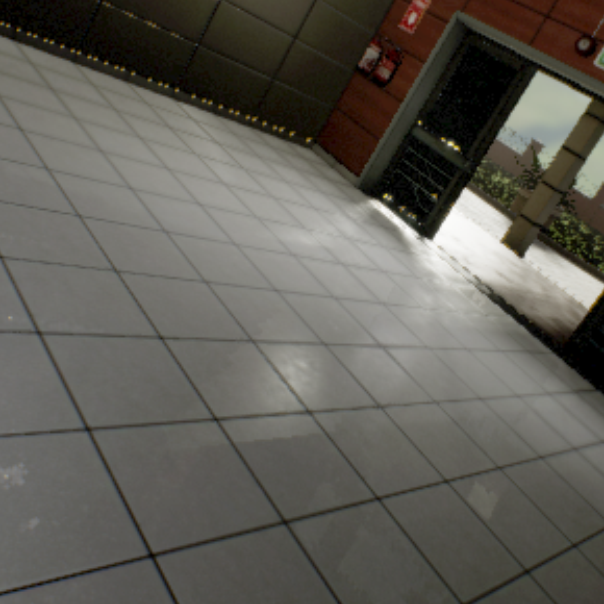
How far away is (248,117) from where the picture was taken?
7424 millimetres

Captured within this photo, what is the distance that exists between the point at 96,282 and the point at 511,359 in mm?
3195

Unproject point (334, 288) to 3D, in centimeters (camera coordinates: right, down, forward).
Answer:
(24, -11, 448)

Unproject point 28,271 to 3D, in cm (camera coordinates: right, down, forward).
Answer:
(-108, -15, 294)

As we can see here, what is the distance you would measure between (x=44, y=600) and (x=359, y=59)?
706cm

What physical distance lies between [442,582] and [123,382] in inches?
53.6

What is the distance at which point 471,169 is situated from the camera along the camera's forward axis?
6.81 meters

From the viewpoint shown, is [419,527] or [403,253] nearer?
[419,527]

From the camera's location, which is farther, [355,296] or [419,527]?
[355,296]

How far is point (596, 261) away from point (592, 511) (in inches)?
634

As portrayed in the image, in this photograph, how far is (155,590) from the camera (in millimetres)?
1947

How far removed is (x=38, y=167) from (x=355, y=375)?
2.06 meters

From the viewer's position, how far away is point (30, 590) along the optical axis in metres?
1.80

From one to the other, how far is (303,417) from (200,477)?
2.27 feet

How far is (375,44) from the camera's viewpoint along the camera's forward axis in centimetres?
734

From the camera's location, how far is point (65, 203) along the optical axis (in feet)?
12.0

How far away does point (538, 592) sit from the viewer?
2696 millimetres

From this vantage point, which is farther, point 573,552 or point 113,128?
point 113,128

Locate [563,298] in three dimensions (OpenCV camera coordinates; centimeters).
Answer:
(334, -5, 807)

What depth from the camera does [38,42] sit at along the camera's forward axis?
5.86 metres

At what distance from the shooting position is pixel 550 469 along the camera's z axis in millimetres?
3708

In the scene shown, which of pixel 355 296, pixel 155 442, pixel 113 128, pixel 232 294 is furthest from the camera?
pixel 113 128

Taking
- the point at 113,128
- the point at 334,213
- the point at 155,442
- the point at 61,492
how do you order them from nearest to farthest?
the point at 61,492 → the point at 155,442 → the point at 113,128 → the point at 334,213
